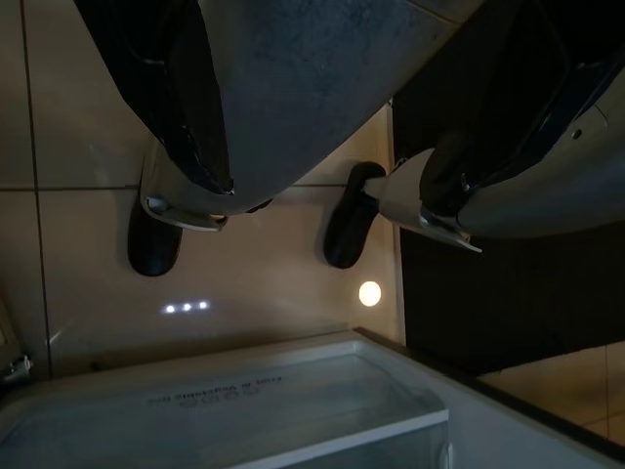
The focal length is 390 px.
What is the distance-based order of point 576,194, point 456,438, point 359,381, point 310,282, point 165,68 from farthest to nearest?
point 310,282
point 359,381
point 456,438
point 576,194
point 165,68

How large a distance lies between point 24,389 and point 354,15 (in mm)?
569

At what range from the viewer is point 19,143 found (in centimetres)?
53.0

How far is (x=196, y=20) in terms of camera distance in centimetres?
7.7

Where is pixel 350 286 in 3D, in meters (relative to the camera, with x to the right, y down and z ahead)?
(0.067, 0.081, 0.689)

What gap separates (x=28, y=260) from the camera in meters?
0.522

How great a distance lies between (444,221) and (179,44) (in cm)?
35.8

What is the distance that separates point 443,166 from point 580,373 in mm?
855

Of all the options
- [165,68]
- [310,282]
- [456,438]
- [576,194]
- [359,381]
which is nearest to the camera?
[165,68]

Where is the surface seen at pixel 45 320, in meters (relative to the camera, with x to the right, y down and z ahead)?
(-0.363, 0.109, 0.523)

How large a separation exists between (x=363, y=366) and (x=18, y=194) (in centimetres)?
53.5

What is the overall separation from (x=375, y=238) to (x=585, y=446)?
0.472 metres

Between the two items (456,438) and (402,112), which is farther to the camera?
(402,112)

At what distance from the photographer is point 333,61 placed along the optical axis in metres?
0.118

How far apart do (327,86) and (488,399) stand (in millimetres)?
344

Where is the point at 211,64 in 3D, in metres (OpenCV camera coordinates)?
(-0.023, -0.040, 0.087)

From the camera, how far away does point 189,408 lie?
1.410 ft

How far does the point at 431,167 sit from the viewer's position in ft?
1.220

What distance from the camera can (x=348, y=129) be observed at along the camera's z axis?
15.5 centimetres

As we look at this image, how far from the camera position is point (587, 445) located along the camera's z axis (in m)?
0.273

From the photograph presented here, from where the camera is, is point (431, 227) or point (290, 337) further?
point (290, 337)

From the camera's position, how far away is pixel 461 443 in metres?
0.379
